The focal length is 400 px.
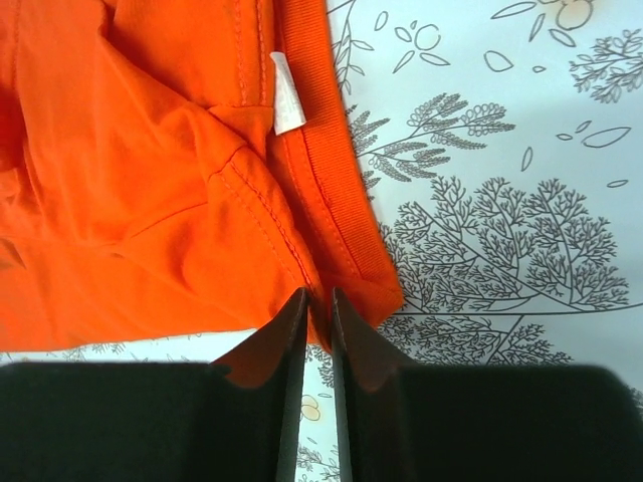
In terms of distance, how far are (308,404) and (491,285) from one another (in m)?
0.112

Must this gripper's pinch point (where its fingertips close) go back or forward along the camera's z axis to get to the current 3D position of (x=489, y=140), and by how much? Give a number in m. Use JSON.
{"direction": "back", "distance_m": 0.022}

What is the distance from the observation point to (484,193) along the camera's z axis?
13.3cm

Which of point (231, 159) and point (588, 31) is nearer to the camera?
point (588, 31)

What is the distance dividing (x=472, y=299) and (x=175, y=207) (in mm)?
137

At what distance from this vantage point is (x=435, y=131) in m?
0.135

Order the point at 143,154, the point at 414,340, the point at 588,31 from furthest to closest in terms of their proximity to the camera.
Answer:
the point at 143,154 → the point at 414,340 → the point at 588,31

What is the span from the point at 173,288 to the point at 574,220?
179 mm

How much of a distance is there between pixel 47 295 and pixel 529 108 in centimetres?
30.7

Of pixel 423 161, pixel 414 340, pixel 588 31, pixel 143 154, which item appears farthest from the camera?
pixel 143 154

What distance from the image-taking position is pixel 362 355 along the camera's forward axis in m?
0.083

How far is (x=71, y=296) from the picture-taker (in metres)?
0.257

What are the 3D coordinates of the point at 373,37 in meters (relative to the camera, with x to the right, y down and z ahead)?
(0.018, -0.072, 0.136)

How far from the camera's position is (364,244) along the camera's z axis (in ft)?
0.509

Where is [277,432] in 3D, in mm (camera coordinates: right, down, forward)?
(-7, 30, 64)

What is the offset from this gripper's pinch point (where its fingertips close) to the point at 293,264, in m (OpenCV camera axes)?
(-0.010, -0.012, 0.008)

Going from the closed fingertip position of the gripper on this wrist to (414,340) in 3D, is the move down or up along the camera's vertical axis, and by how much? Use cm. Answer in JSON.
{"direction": "down", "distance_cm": 2.0}

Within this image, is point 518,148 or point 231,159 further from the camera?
point 231,159

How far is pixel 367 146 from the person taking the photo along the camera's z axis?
0.486ft

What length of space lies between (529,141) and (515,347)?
0.072 metres

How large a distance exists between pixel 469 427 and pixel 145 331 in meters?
0.235

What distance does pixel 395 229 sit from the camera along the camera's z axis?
0.152m

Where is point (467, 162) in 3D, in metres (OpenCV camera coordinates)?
(0.049, -0.028, 0.133)

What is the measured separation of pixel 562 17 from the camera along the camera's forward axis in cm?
11.0

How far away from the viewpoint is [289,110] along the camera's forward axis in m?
0.148

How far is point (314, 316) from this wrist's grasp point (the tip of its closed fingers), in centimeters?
0.9
